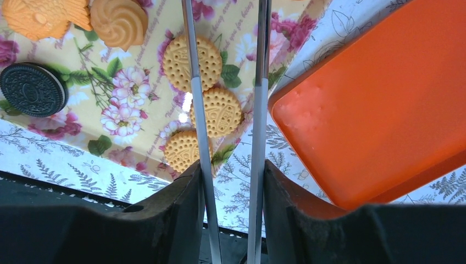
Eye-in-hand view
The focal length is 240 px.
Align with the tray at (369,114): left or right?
right

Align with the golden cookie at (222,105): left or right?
left

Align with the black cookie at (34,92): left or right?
left

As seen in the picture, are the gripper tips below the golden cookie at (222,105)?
yes

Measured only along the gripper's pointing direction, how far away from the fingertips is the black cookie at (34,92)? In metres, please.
0.070

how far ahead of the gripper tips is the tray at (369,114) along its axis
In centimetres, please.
9.4

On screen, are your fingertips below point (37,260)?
no

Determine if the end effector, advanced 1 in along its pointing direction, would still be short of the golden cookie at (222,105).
yes

